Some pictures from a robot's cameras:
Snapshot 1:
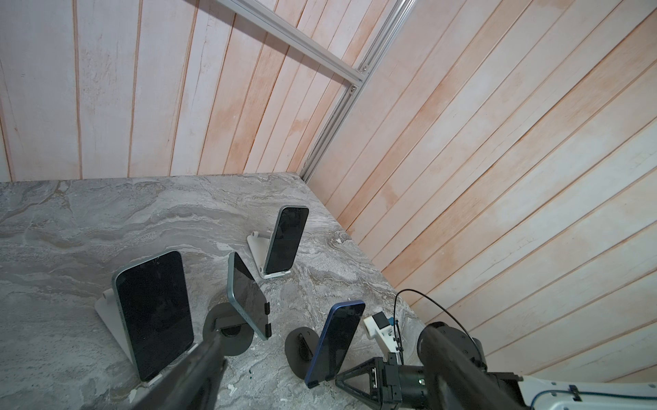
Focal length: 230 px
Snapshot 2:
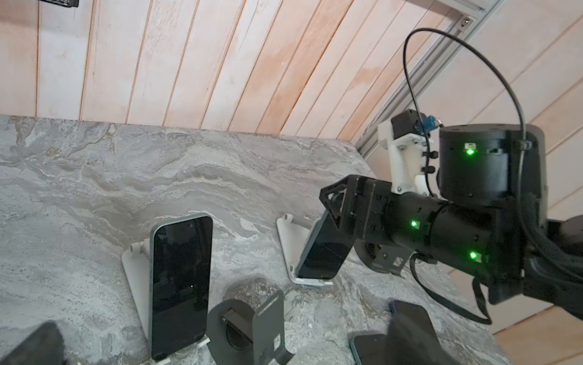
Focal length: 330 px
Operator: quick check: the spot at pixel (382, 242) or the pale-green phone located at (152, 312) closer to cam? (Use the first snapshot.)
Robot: the pale-green phone located at (152, 312)
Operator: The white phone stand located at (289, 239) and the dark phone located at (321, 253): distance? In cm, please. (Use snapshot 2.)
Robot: approx. 7.5cm
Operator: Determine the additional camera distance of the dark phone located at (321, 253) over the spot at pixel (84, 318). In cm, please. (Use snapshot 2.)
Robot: approx. 16.9cm
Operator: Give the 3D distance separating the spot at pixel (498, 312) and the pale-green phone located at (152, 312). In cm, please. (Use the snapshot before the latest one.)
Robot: approx. 80.2cm
